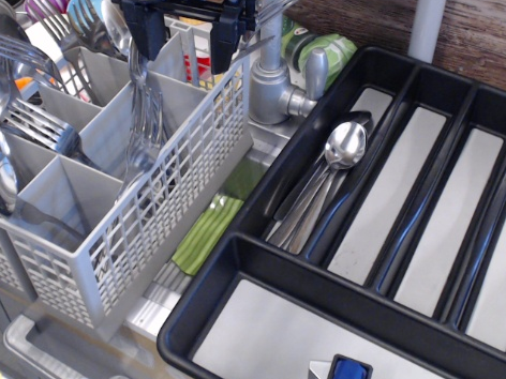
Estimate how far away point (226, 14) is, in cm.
41.0
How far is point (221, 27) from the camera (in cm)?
41.3
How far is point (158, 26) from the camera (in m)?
0.457
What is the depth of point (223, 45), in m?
0.424
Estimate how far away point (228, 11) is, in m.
0.412
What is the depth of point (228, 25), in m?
0.410
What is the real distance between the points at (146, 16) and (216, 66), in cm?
5.7
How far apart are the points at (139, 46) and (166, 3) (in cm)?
4.0
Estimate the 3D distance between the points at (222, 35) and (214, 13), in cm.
1.5
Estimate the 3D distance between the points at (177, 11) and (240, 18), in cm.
4.4
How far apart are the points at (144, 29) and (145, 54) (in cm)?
2.3
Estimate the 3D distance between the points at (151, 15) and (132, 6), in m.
0.027
